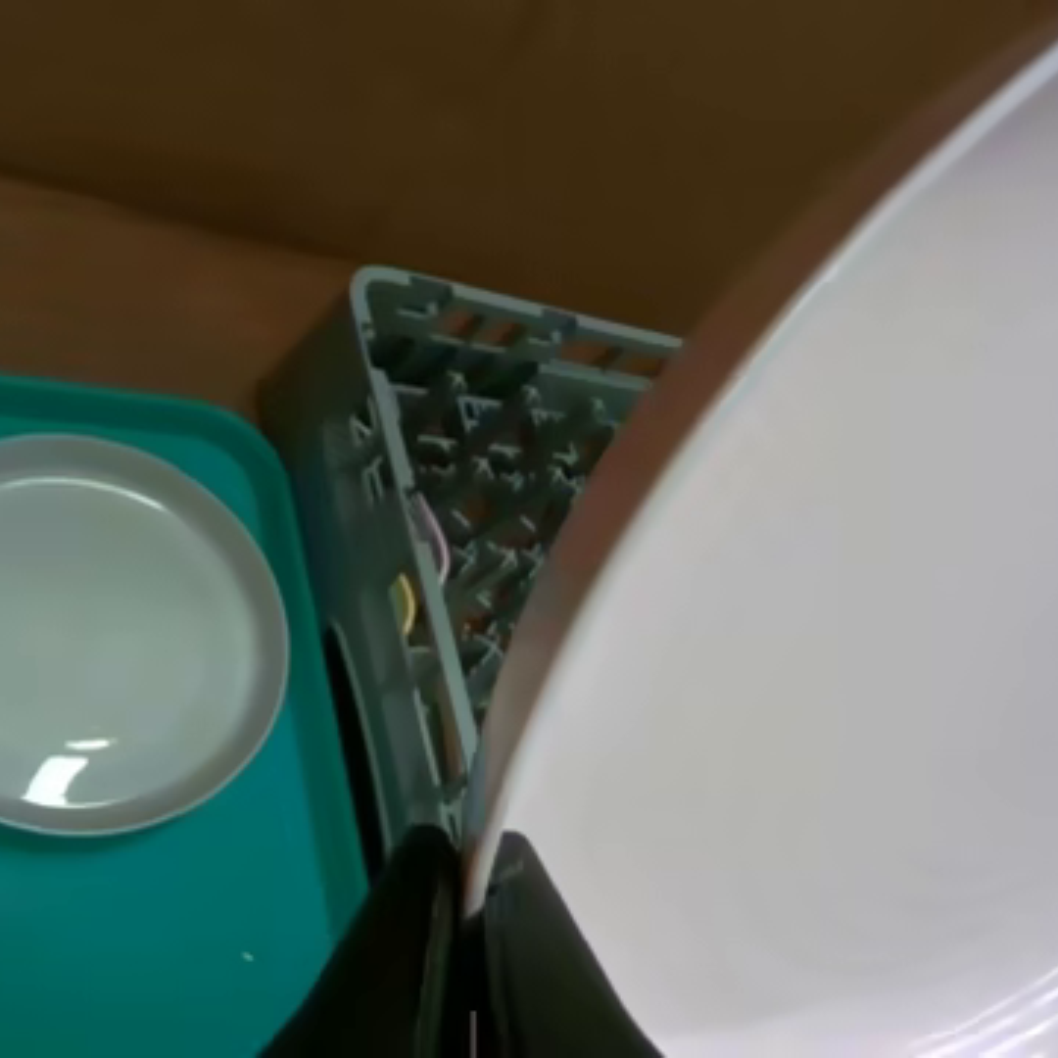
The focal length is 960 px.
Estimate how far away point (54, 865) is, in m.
0.38
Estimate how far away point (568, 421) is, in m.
0.67
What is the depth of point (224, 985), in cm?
39.5
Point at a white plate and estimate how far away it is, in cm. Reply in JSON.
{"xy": [66, 612], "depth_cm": 42.8}
